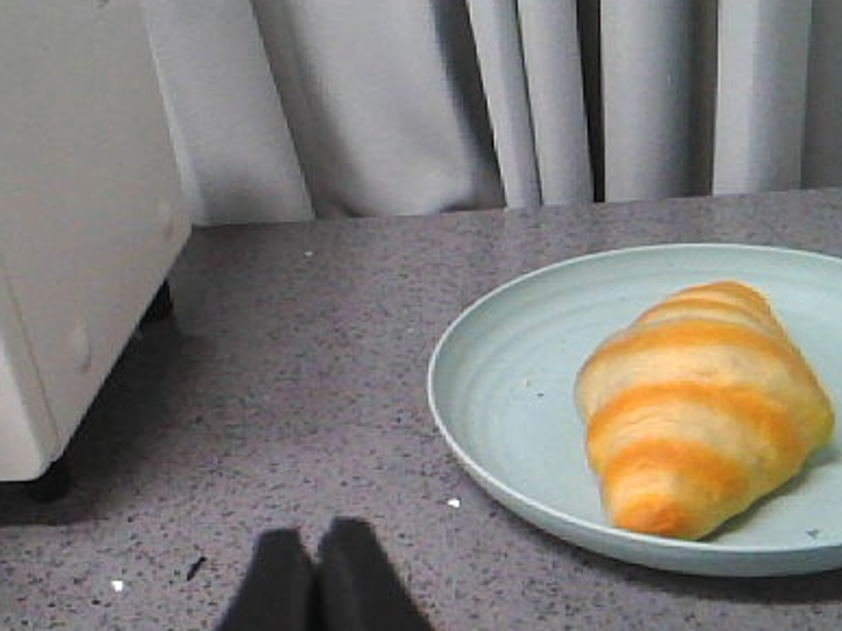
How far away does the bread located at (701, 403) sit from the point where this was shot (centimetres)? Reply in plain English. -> Relative to the camera, the bread located at (701, 403) sits at a depth of 34.5 centimetres.
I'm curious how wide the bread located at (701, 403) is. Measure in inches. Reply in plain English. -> Side to side, the width of the bread located at (701, 403) is about 3.1 inches.
